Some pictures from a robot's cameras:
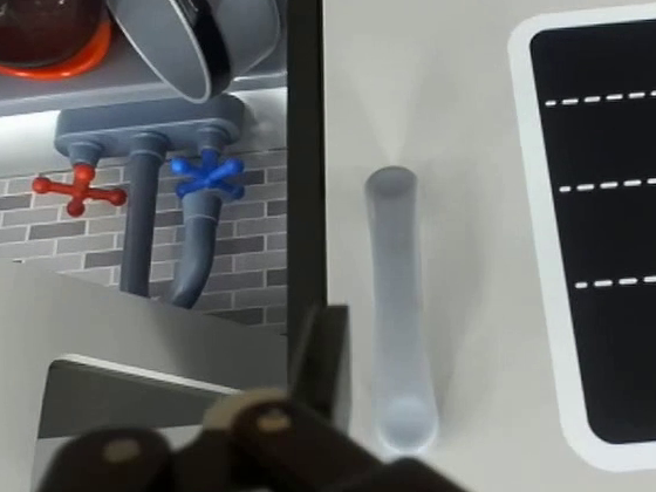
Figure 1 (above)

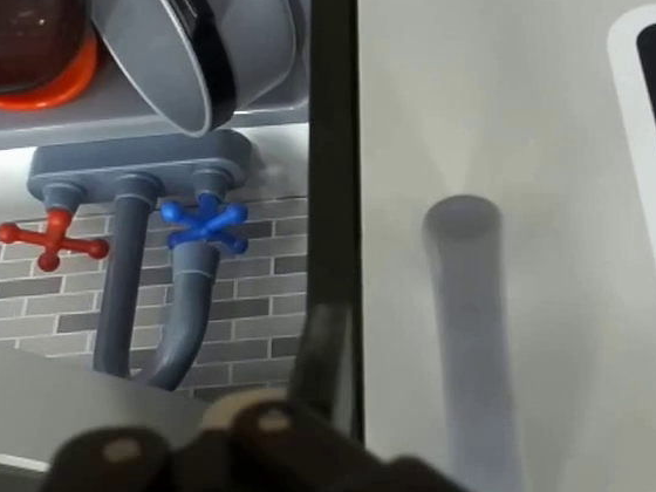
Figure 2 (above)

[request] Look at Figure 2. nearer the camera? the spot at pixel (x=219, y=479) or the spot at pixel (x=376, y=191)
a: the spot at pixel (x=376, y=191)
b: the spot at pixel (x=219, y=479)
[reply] b: the spot at pixel (x=219, y=479)
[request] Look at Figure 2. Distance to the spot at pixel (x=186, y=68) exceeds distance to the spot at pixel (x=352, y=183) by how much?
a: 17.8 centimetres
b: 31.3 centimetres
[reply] a: 17.8 centimetres
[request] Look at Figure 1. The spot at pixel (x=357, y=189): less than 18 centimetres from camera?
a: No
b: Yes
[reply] a: No
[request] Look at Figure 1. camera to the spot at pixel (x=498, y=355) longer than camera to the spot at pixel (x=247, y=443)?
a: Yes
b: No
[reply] a: Yes
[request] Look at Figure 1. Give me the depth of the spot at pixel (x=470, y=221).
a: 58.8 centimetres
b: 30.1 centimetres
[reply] b: 30.1 centimetres
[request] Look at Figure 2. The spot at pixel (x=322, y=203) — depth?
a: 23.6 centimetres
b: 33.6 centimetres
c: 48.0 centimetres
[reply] a: 23.6 centimetres
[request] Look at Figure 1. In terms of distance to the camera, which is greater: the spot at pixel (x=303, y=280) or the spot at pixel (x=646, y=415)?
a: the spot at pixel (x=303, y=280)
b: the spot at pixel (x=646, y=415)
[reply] a: the spot at pixel (x=303, y=280)
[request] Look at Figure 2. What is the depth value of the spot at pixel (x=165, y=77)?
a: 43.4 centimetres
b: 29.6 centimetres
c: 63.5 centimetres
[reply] a: 43.4 centimetres
